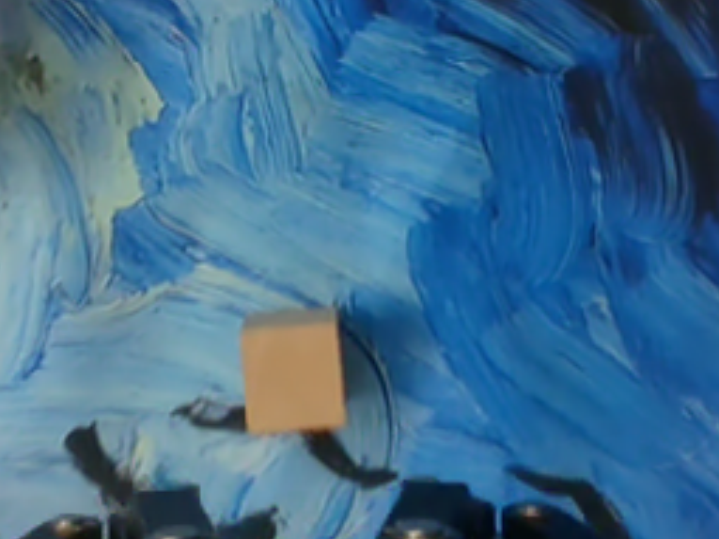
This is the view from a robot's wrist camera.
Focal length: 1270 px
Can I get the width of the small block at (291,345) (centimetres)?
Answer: 3 centimetres
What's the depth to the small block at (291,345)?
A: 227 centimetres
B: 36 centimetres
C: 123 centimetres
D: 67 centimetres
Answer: B
